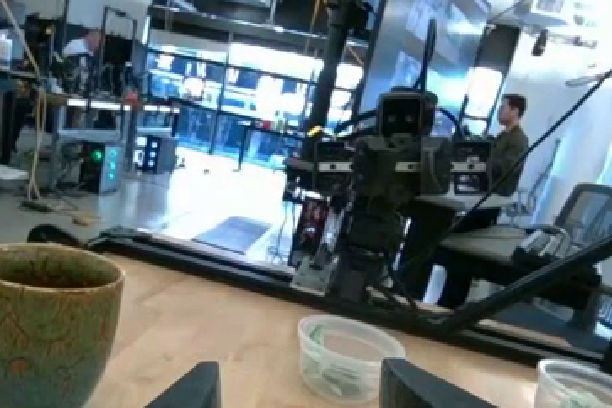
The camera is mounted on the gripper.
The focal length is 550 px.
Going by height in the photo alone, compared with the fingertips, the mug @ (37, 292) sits higher.
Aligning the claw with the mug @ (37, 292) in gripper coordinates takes 14 cm to the left and 7 cm down.
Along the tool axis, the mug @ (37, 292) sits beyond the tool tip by 22 cm.
